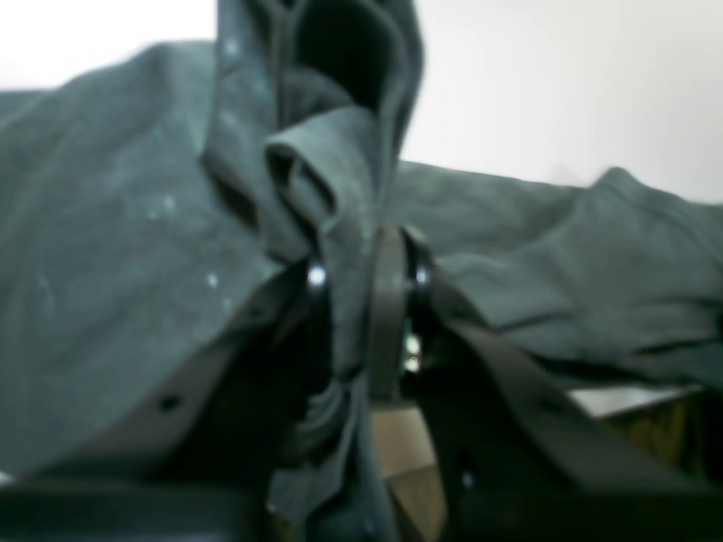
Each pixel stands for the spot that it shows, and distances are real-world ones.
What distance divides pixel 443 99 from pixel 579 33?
0.099 metres

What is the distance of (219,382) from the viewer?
66mm

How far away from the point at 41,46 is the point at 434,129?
0.591ft

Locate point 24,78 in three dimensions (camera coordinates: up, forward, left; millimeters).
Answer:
(80, 168, 140)

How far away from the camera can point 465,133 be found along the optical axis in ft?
0.731

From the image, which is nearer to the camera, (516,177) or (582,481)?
(582,481)

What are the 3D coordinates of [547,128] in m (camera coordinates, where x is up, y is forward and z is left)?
(0.083, 0.237, -0.108)

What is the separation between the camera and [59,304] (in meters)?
0.157

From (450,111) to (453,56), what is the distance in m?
0.030

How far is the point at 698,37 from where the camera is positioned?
262 millimetres

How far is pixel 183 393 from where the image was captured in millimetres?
64

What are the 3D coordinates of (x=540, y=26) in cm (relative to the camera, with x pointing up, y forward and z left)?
(14.0, 23.5, -10.3)

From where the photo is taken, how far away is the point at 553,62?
23.7cm

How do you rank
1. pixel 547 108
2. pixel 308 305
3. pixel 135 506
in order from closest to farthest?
pixel 135 506
pixel 308 305
pixel 547 108

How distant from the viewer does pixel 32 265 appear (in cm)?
15.7

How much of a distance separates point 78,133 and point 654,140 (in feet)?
1.031

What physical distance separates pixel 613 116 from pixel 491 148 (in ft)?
0.289

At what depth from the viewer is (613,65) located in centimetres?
24.7

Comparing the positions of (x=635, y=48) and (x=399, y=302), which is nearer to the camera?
(x=399, y=302)

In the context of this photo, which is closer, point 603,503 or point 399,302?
point 603,503

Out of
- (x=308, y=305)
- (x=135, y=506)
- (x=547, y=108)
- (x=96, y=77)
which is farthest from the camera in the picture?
(x=547, y=108)

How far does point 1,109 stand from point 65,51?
0.035 meters

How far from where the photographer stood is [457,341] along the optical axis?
0.254 ft
